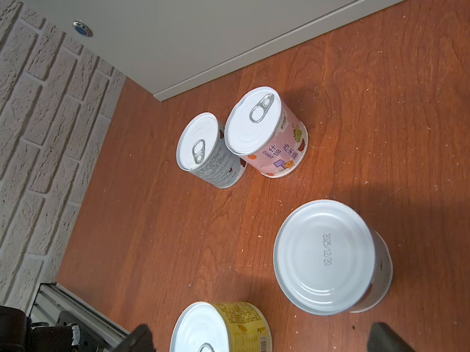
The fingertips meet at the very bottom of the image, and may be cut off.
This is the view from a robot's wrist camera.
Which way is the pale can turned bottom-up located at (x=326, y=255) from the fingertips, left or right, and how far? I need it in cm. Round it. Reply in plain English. The lateral move that lines the hand up with the pale can turned bottom-up located at (x=326, y=255) is 5 cm right.
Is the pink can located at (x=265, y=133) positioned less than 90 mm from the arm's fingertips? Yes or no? No
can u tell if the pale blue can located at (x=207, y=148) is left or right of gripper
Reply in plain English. To grasp the pale blue can located at (x=207, y=148), the jaws have to slide left.
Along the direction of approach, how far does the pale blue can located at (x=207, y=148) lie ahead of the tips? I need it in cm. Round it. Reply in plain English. Along where the gripper points, the separation between its tips and the pale blue can located at (x=207, y=148) is 23 cm.
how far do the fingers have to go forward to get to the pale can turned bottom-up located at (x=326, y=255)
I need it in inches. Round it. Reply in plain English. Looking down the gripper's axis, the fingertips are behind the pale can turned bottom-up located at (x=326, y=255) by 3 in.
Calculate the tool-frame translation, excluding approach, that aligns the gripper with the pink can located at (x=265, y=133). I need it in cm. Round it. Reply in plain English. To center the pink can located at (x=265, y=133) on the tool axis, the gripper moves 1 cm right and 3 cm up.
